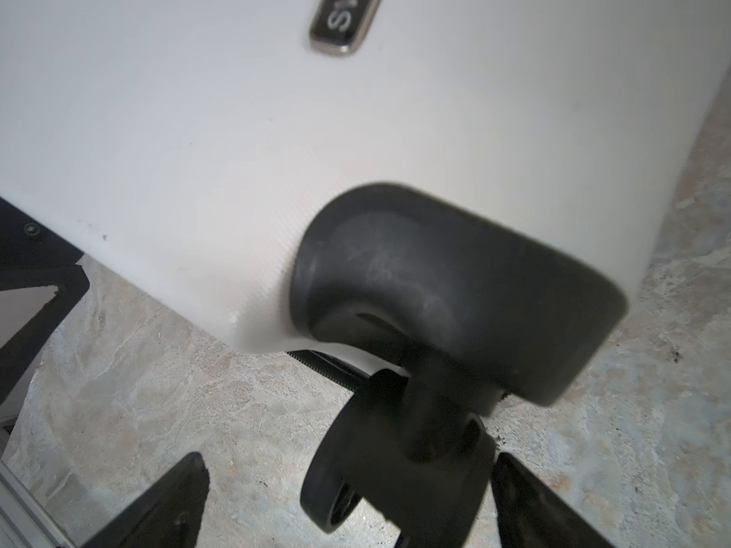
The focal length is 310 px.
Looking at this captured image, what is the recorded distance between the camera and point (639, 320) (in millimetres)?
237

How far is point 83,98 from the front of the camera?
0.098 m

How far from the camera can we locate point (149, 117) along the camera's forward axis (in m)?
0.090

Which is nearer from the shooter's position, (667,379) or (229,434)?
(667,379)

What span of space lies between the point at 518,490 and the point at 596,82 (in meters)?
0.088

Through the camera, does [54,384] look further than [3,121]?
Yes

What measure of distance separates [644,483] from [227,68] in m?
0.327

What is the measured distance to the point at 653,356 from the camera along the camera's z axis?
23.2 centimetres

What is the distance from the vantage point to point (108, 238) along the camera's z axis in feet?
0.296

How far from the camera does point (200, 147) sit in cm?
8.4

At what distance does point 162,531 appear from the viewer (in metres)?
0.064

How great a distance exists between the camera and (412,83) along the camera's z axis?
75mm

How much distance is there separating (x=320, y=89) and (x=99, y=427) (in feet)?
1.502

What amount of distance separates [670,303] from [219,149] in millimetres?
302

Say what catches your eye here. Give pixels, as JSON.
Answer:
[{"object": "black spinner wheel", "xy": [346, 478]}]

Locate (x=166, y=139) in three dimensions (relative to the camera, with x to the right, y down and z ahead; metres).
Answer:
(-0.058, -0.037, 0.088)

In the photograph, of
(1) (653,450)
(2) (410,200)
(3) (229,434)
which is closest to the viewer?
(2) (410,200)

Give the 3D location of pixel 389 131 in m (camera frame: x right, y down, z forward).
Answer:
(0.005, -0.031, 0.074)
